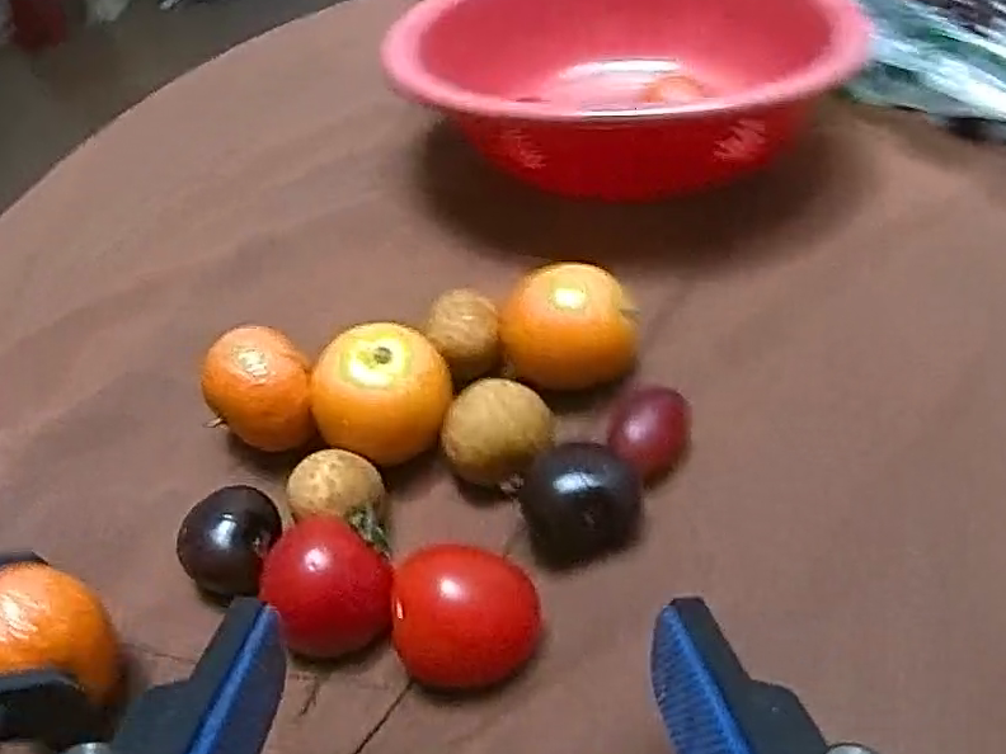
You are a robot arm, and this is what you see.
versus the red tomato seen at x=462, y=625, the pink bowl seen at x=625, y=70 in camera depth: farther
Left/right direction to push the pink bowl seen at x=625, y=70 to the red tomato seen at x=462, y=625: left.
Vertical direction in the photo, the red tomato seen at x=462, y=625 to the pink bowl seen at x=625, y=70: up.
